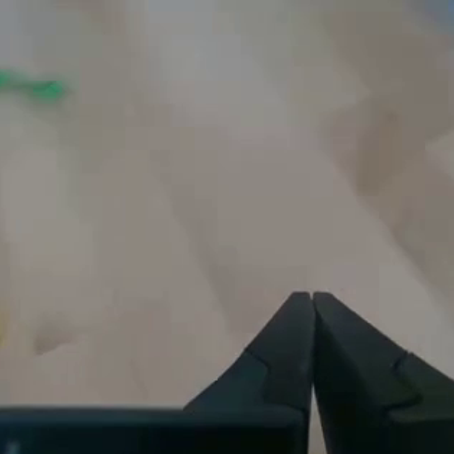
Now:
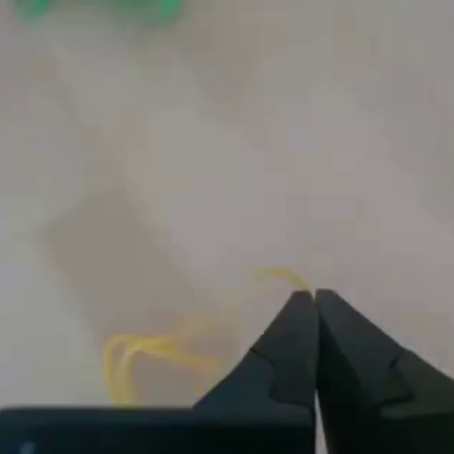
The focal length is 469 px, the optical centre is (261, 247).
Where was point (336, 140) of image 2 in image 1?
[112, 182]
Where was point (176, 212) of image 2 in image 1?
[9, 213]
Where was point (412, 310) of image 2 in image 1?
[123, 279]
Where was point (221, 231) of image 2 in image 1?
[29, 225]
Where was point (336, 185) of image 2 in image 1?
[103, 205]
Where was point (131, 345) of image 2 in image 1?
out of view
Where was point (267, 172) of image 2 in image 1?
[67, 195]
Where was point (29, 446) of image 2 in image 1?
on the gripper
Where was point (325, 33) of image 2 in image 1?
[125, 129]
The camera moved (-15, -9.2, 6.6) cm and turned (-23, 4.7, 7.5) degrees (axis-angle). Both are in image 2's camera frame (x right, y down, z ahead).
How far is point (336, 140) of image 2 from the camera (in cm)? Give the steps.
Same point in image 1: (112, 182)
Lens distortion: small
Without the rotation = (112, 182) rotated by (23, -4.7, -7.5) degrees = (20, -11)
Parallax in x = 20 - 336 = -316 px
Pixels from centre = 20 - 261 = -241 px
Depth = (focal length * move right - pixels from centre * move ahead) / parallax = (469 * (-15) - (-241) * 6.6) / (-316) = (-7035 - (-1590.6)) / (-316) = -5444.4 / (-316) = 17.2 cm
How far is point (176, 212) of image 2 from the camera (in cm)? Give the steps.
Same point in image 1: (9, 213)
Lens distortion: small
Without the rotation = (9, 213) rotated by (23, -4.7, -7.5) degrees = (-90, 44)
Parallax in x = -90 - 176 = -266 px
Pixels from centre = -90 - 261 = -351 px
Depth = (focal length * move right - pixels from centre * move ahead) / parallax = (469 * (-15) - (-351) * 6.6) / (-266) = (-7035 - (-2316.6)) / (-266) = -4718.4 / (-266) = 17.7 cm
